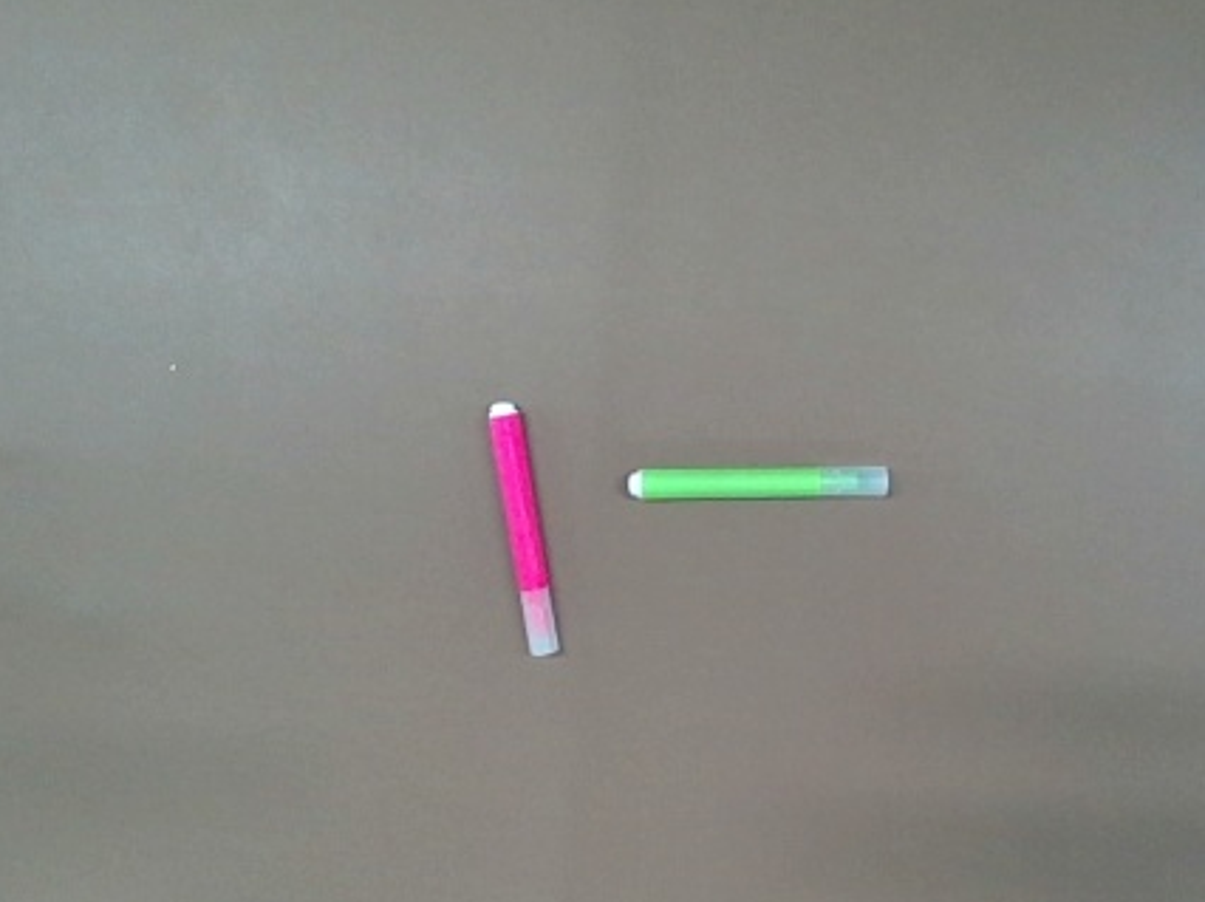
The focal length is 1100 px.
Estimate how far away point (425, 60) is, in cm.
53.6
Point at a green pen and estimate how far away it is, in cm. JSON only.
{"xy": [652, 484], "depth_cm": 56.6}
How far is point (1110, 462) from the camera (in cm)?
56.4
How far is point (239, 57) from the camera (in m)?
0.538
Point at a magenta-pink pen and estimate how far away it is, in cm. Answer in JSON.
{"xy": [507, 422], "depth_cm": 55.7}
